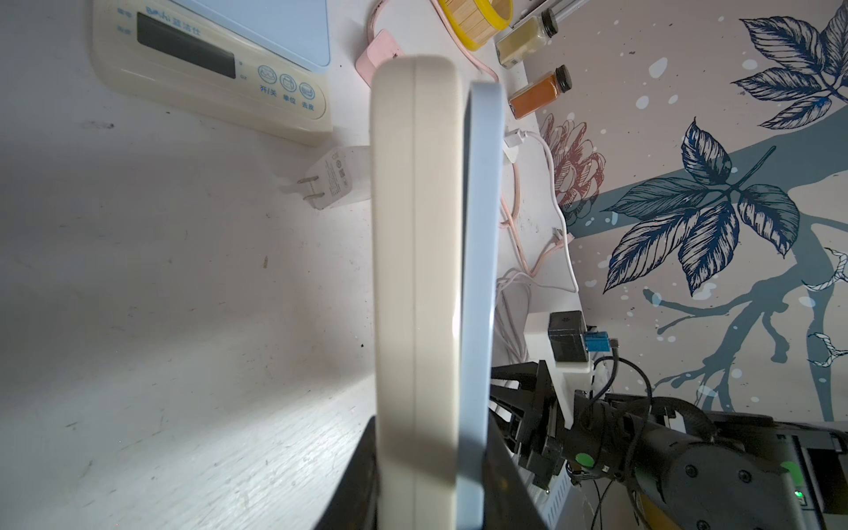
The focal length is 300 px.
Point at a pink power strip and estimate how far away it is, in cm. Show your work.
Location: (384, 48)
Edges: (359, 73), (394, 40)
Size in the image = sqrt((394 - 359)^2 + (73 - 40)^2) = 48 px
True size ≈ 4.9 cm
Distance = focal length * true size / size in the image = 300 * 4.9 / 48 = 30.6 cm
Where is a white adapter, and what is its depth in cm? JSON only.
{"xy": [337, 177], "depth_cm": 21.5}
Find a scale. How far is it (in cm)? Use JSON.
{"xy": [166, 56], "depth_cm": 17.1}
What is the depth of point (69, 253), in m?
0.143
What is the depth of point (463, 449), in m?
0.067
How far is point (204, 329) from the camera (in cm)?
17.5
